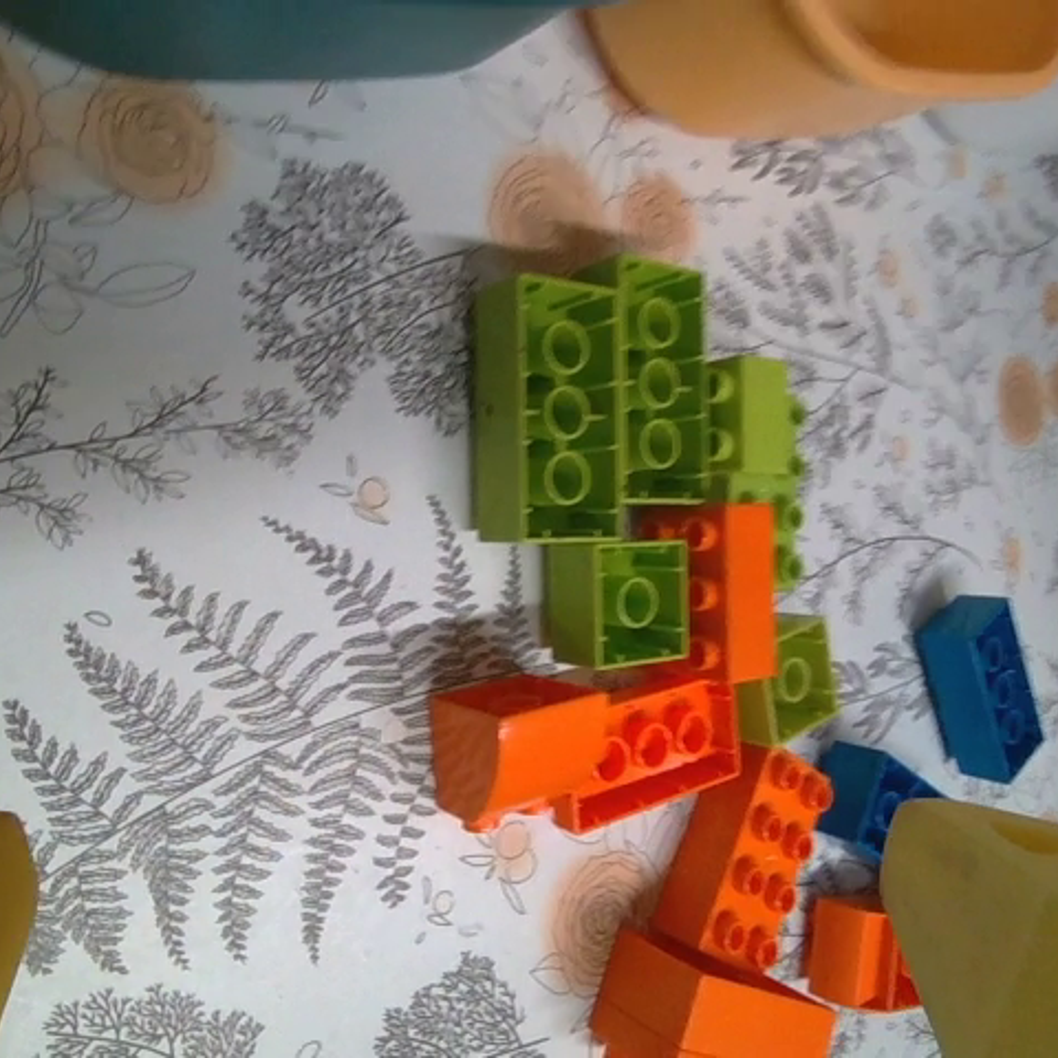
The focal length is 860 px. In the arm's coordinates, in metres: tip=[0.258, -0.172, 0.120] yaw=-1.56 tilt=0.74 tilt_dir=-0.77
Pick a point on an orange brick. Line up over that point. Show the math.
Orange brick: at (730, 887)
Going straight down, the gripper lands at: (189, 714)
Gap right in the image ≈ 0.148 m
Gap up in the image ≈ -0.062 m
Image right, in the arm's axes = (cos(yaw), sin(yaw)) = (cos(-1.56), sin(-1.56)) = (0.011, -1.000)
Image up, in the arm's axes = (-sin(yaw), cos(yaw)) = (1.000, 0.011)
Move = gap right × image right + gap up × image up = 0.148 × (0.011, -1.000) + (-0.062) × (1.000, 0.011) = (-0.060, -0.149) m
New position = tip + move = (0.258, -0.172) + (-0.060, -0.149) = (0.198, -0.321) m
Distance to move = √((-0.060)² + (-0.149)²) = 0.161 m
Lined up to begin with (within 0.02 m)? 0.161 ≥ 0.02, so no
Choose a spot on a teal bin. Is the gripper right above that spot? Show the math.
Teal bin: at (148, 38)
Going straight down, the gripper lands at: (189, 714)
Gap right in the image ≈ -0.018 m
Gap up in the image ≈ 0.125 m
Image right, in the arm's axes = (cos(yaw), sin(yaw)) = (cos(-1.56), sin(-1.56)) = (0.011, -1.000)
Image up, in the arm's axes = (-sin(yaw), cos(yaw)) = (1.000, 0.011)
Move = gap right × image right + gap up × image up = -0.018 × (0.011, -1.000) + 0.125 × (1.000, 0.011) = (0.125, 0.019) m
New position = tip + move = (0.258, -0.172) + (0.125, 0.019) = (0.383, -0.153) m
Distance to move = √(0.125² + 0.019²) = 0.126 m
Lined up (within 0.02 m)? 0.126 ≥ 0.02, so no
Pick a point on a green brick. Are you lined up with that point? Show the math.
Green brick: at (618, 596)
Going straight down, the gripper lands at: (189, 714)
Gap right in the image ≈ 0.102 m
Gap up in the image ≈ 0.023 m
Image right, in the arm's axes = (cos(yaw), sin(yaw)) = (cos(-1.56), sin(-1.56)) = (0.011, -1.000)
Image up, in the arm's axes = (-sin(yaw), cos(yaw)) = (1.000, 0.011)
Move = gap right × image right + gap up × image up = 0.102 × (0.011, -1.000) + 0.023 × (1.000, 0.011) = (0.024, -0.102) m
New position = tip + move = (0.258, -0.172) + (0.024, -0.102) = (0.282, -0.274) m
Distance to move = √(0.024² + (-0.102)²) = 0.105 m
Lined up (within 0.02 m)? 0.105 ≥ 0.02, so no
